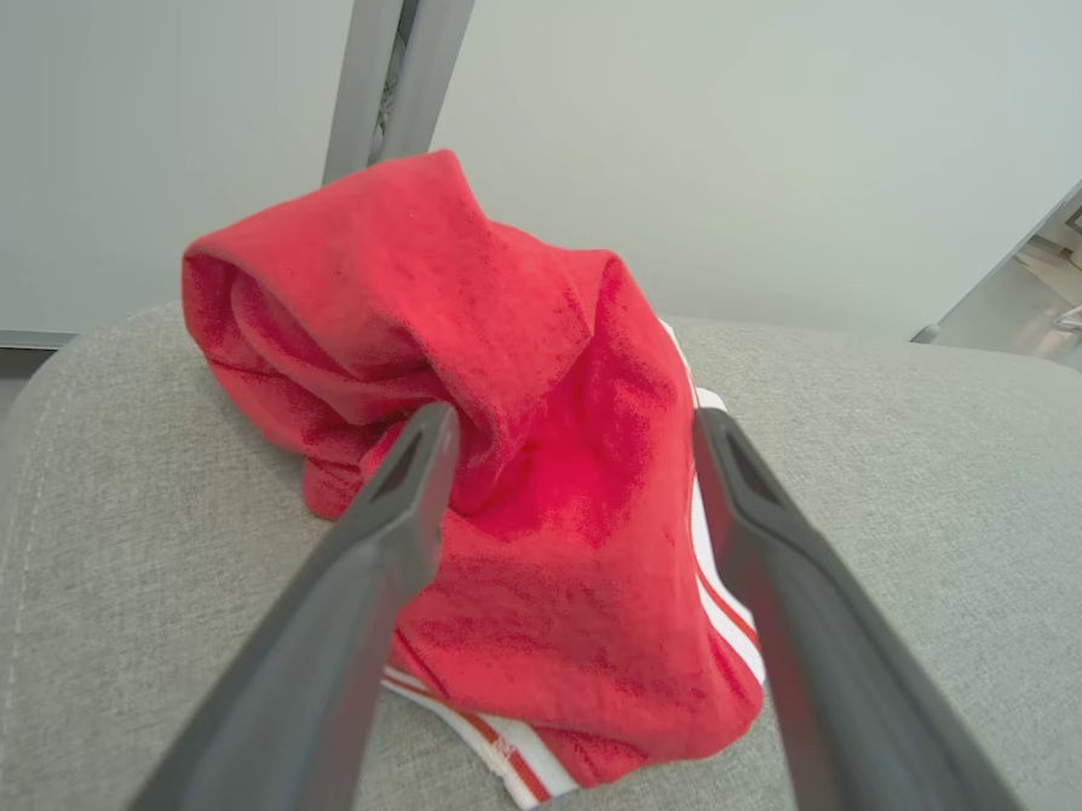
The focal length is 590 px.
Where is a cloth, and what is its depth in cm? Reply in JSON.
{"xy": [377, 304], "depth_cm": 13.0}
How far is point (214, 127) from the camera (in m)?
0.444
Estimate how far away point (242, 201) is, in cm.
49.2
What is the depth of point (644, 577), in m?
0.145
